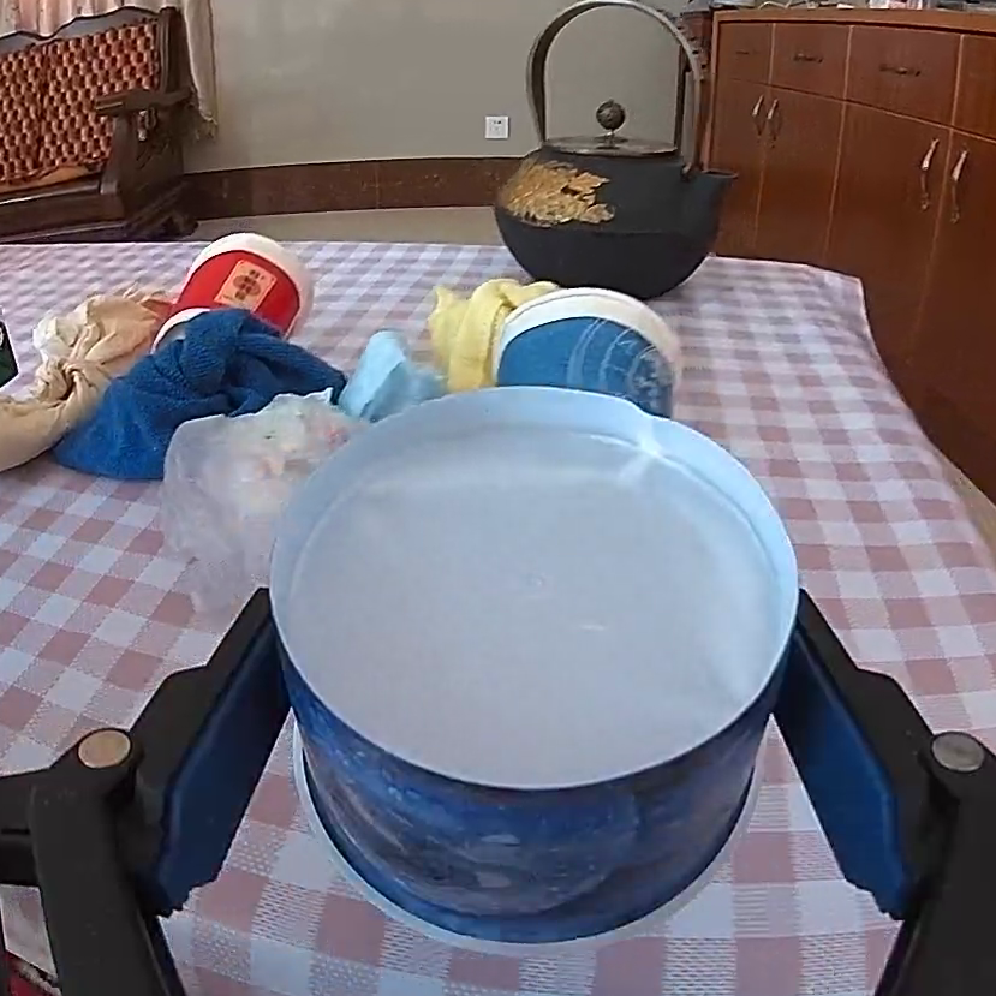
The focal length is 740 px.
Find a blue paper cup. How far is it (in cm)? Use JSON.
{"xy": [602, 341], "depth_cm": 24.7}
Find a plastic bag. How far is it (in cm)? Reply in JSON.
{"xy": [234, 472], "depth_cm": 20.5}
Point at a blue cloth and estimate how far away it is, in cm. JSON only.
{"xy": [228, 363], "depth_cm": 27.2}
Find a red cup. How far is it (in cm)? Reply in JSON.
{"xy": [249, 272], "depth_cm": 34.0}
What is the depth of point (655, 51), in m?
2.456
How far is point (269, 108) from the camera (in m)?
2.414
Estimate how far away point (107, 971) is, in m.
0.039
